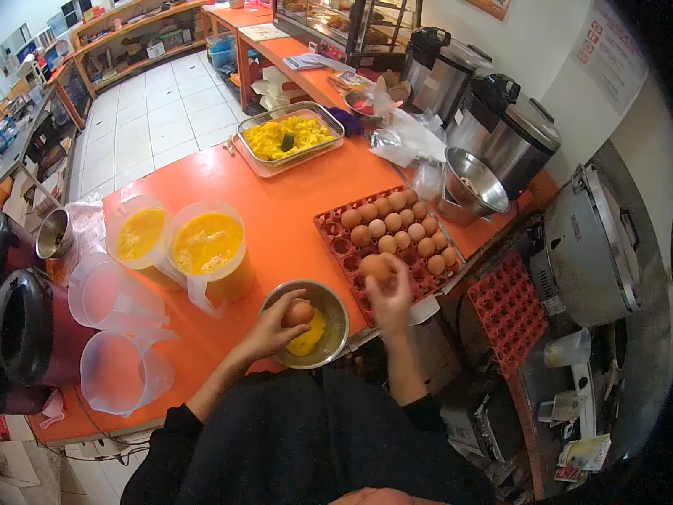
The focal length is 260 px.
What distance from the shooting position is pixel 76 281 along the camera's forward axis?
0.970ft

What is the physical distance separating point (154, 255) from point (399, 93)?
951 mm

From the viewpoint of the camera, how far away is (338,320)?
526mm

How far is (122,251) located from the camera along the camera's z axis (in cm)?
34.2

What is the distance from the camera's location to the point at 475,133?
2.258 ft

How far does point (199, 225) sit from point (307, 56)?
1136mm

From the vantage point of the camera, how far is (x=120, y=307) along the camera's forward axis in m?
0.29

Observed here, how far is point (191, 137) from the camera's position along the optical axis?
1.75m

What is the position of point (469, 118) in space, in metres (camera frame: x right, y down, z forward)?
(0.452, -0.428, 0.685)

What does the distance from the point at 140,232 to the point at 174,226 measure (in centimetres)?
7.1

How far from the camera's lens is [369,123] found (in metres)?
0.81

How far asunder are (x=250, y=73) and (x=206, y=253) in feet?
6.39

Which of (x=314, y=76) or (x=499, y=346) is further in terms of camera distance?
(x=314, y=76)

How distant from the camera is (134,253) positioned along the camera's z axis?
1.124ft

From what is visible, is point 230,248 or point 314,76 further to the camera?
point 314,76

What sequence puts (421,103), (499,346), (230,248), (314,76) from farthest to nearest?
(314,76) → (421,103) → (499,346) → (230,248)

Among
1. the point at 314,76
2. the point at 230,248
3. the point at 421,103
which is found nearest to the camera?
the point at 230,248

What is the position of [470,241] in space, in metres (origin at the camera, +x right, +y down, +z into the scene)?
(0.431, -0.032, 0.749)

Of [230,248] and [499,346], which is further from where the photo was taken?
[499,346]

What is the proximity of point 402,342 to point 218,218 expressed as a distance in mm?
370

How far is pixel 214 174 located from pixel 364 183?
1.24 meters

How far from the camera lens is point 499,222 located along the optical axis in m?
0.81

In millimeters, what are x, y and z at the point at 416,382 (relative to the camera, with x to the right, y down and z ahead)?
(151, 229, 407)
